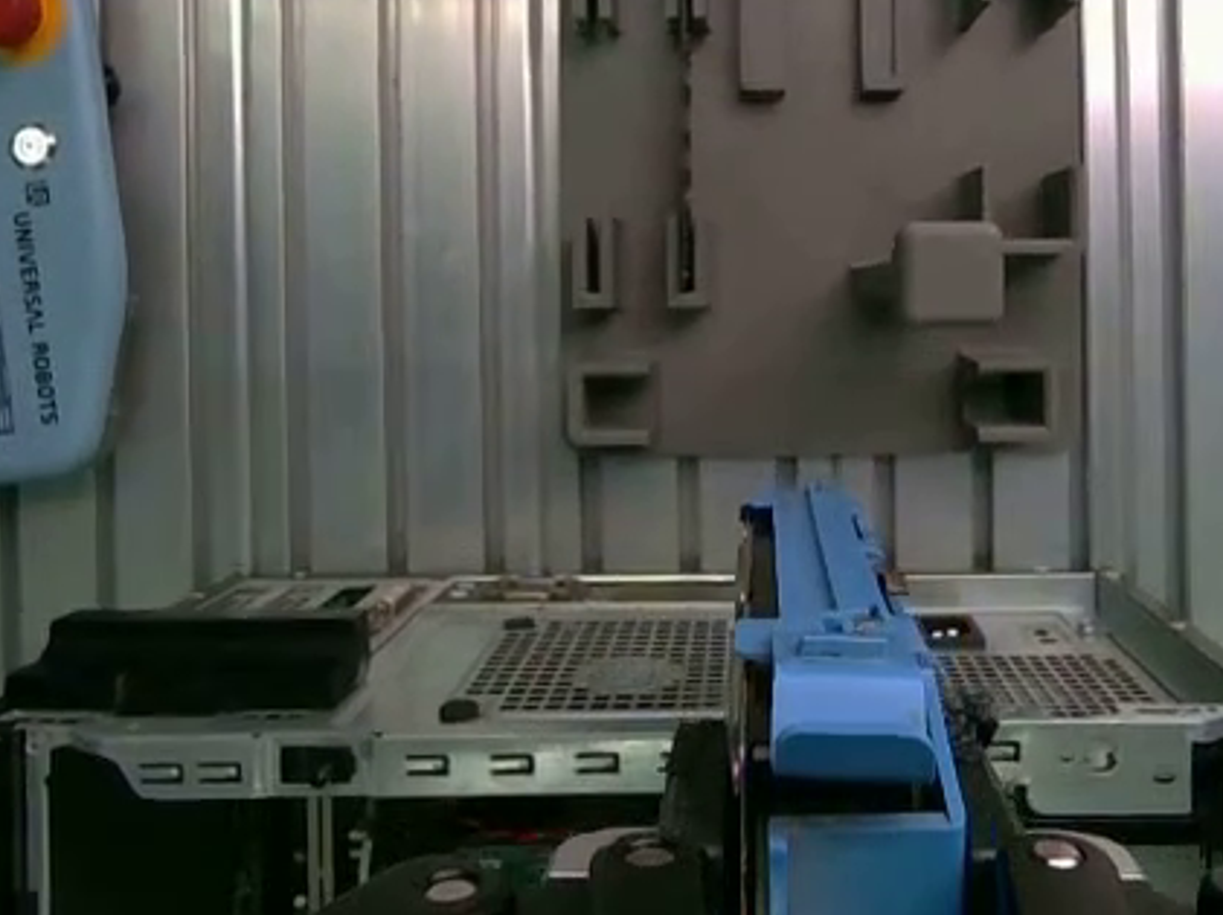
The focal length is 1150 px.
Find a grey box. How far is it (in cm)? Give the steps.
Location: (820, 111)
Opposite edges: (562, 184), (1082, 184)
Size in pixels = 1082 - 562 = 520 px
True size ≈ 20.0 cm
Depth = focal length × true size / size in pixels = 1150 × 20.0 / 520 = 44.2 cm
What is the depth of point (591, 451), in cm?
46.3
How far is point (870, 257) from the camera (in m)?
0.456
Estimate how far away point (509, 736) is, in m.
0.294
